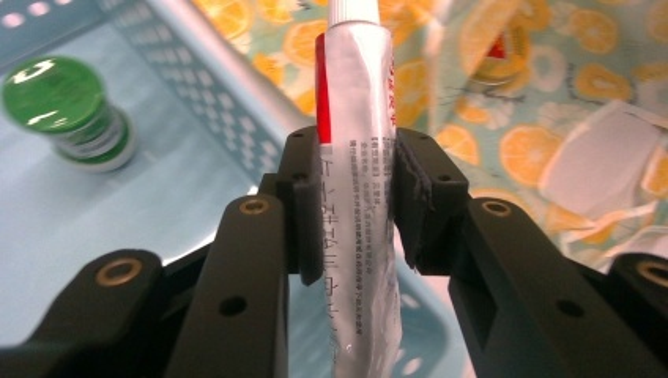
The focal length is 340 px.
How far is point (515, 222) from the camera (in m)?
0.073
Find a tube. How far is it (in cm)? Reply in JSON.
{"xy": [353, 46], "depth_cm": 8.1}
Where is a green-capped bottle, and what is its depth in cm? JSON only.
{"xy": [54, 98], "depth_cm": 15.2}
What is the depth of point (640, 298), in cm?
5.8
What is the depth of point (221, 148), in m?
0.214
